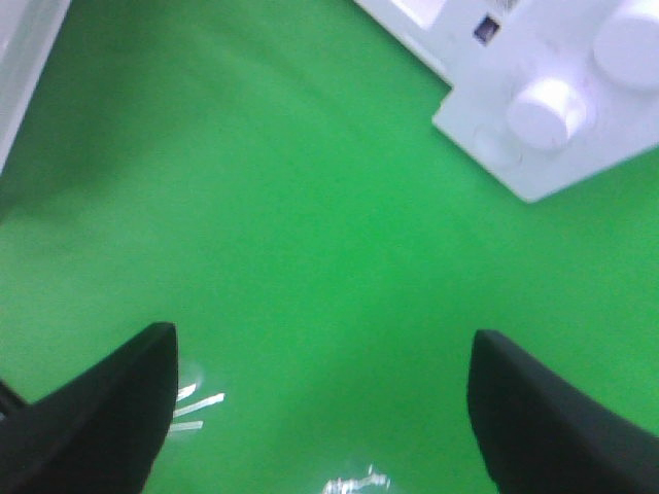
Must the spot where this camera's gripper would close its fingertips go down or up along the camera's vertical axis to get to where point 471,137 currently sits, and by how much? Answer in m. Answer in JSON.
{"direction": "up", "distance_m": 0.088}

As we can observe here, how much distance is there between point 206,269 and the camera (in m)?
0.332

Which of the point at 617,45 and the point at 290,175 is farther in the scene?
the point at 290,175

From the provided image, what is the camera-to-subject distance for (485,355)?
11.3 cm

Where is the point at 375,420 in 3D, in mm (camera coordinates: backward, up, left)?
(-326, -121, -29)

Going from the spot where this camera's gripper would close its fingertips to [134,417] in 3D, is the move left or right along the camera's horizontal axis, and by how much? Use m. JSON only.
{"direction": "left", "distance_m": 0.035}

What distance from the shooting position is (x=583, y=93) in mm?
241

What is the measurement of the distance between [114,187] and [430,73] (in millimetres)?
241

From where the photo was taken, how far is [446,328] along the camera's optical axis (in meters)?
0.345

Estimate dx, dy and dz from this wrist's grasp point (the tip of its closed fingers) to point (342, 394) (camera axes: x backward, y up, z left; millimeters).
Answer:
(-206, -74, -8)

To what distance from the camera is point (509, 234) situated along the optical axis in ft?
1.207

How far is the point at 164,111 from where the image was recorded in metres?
0.354

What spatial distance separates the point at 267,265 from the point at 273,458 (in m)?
0.118

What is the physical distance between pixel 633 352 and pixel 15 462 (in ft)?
1.288

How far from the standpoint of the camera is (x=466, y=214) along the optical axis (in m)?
0.367

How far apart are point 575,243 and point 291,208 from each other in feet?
0.675

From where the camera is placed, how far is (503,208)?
1.220ft

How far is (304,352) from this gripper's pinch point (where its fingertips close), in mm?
214

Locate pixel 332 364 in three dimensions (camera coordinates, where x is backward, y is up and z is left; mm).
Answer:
(-329, -87, -1)

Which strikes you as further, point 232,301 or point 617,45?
point 232,301

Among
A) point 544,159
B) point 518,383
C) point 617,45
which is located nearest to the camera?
point 518,383

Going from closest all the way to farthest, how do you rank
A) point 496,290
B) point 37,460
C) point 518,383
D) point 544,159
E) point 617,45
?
point 37,460, point 518,383, point 617,45, point 544,159, point 496,290

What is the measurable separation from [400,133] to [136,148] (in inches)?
7.21

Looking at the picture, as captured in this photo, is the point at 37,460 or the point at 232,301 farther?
the point at 232,301

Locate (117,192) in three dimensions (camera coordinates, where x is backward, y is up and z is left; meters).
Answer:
(-0.337, 0.023, 0.138)

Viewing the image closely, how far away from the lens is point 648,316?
370mm

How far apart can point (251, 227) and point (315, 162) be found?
0.065 meters
